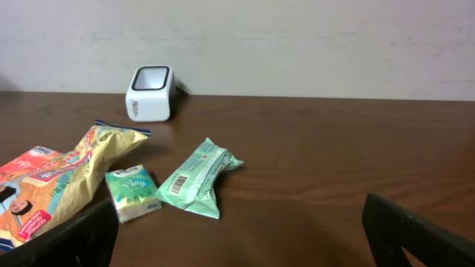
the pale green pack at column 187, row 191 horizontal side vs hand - Left
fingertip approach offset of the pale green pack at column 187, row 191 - 6.4 in
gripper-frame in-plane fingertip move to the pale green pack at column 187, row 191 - 2.3 in left, then 4.5 in down
